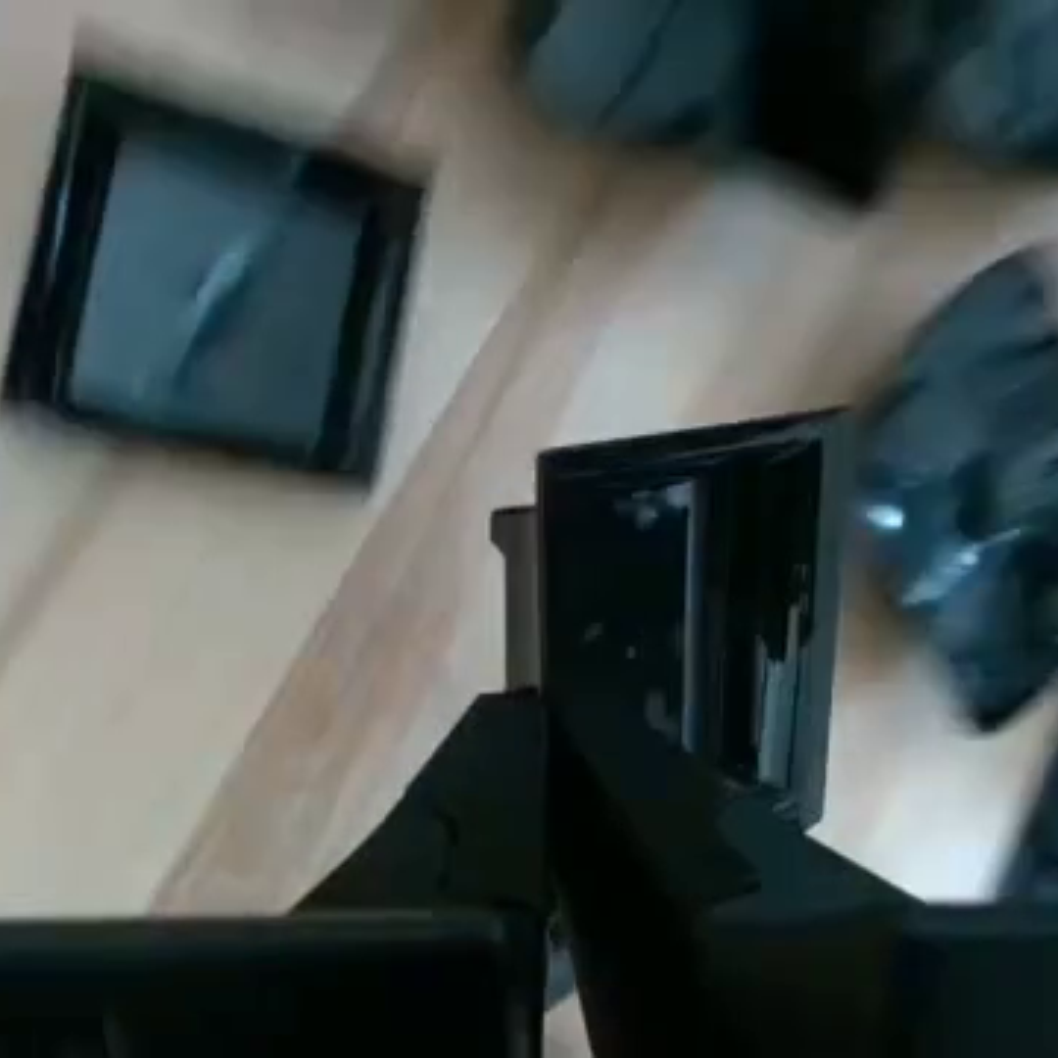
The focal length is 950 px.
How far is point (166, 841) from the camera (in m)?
0.168
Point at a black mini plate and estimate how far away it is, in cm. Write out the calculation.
Position in the image: (213, 304)
Endpoints: (37, 239), (402, 319)
Size in pixels = √((402 − 37)² + (319 − 239)²) = 374 px
True size ≈ 6.5 cm
Depth = focal length × true size / size in pixels = 950 × 6.5 / 374 = 16.5 cm
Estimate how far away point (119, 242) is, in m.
0.163
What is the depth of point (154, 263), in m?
0.165
